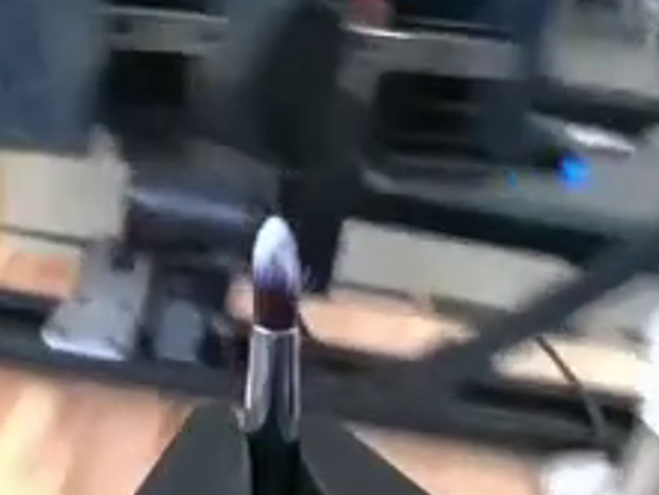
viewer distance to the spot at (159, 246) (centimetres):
56.4
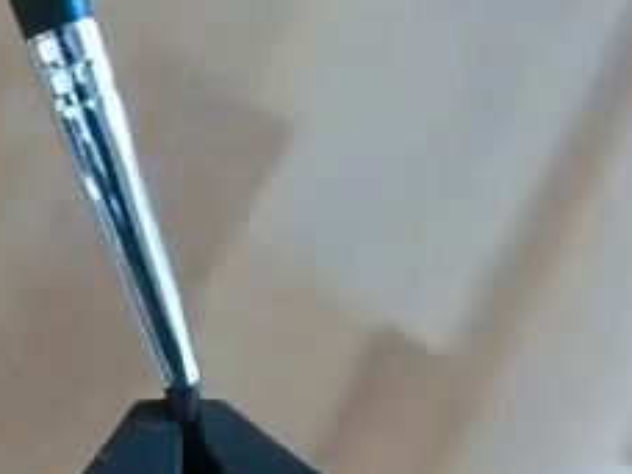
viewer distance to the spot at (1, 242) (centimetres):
13.7
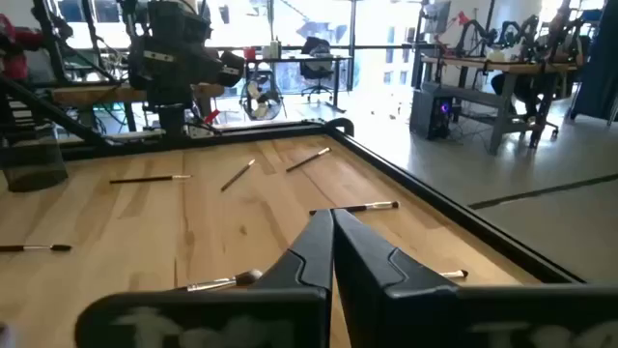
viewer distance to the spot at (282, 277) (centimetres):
6.2
